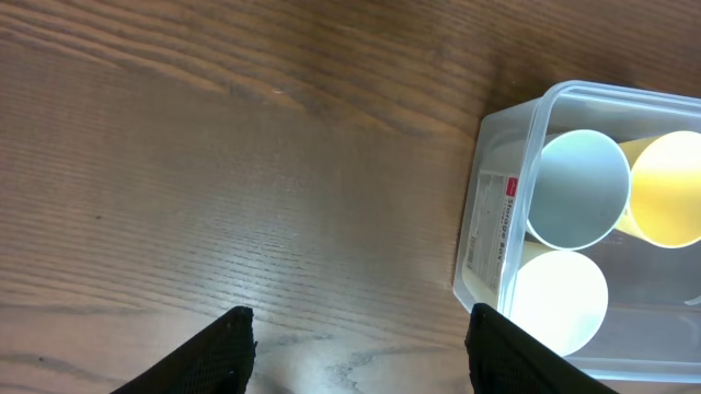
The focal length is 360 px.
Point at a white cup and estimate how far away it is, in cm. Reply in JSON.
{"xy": [583, 181], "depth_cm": 25.5}
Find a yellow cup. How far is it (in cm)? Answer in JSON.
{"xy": [661, 219], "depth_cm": 24.1}
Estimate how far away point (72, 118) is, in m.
0.258
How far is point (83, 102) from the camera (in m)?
0.257
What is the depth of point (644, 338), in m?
0.356
